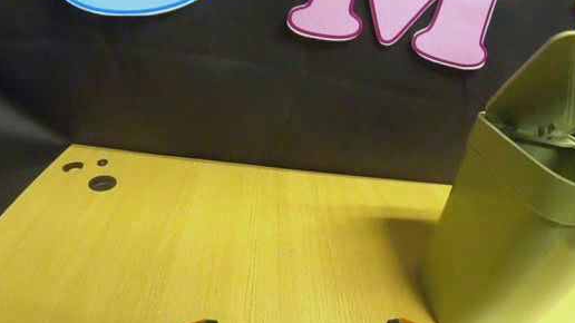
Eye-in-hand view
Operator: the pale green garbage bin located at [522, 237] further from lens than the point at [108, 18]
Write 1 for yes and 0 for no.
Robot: 0
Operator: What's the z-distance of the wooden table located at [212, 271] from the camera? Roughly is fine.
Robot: 47 centimetres
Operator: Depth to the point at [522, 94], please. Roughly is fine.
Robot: 36 centimetres
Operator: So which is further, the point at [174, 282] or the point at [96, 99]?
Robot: the point at [96, 99]
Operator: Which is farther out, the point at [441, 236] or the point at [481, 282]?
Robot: the point at [441, 236]
